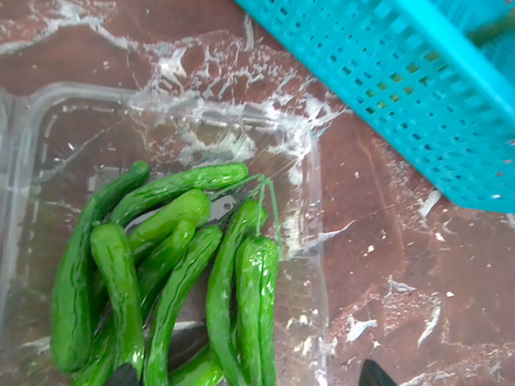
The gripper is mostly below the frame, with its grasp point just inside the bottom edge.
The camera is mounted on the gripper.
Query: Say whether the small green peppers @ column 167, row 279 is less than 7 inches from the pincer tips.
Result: Yes
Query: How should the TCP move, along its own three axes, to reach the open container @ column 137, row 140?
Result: 2.6 inches left, then 1.0 inches up, then 4.9 inches forward
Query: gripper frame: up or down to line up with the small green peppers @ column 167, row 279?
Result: Down
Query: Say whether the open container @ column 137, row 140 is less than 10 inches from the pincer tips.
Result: Yes
